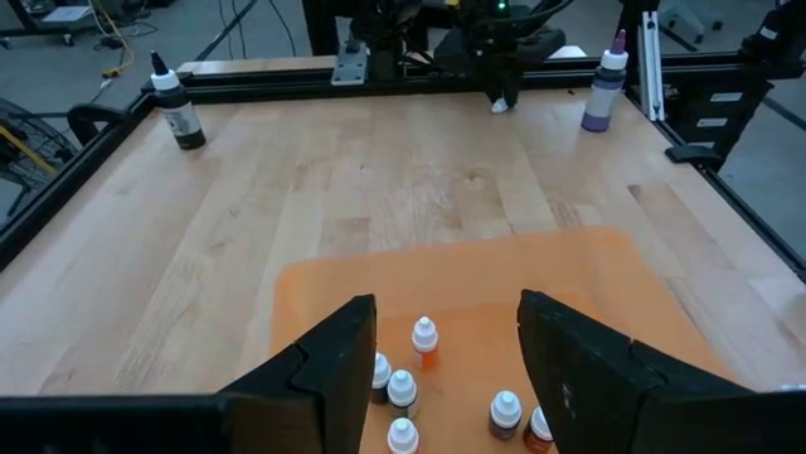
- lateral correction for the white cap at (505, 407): right
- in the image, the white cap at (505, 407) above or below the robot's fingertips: below
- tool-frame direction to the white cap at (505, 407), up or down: down
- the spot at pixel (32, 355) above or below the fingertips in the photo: below
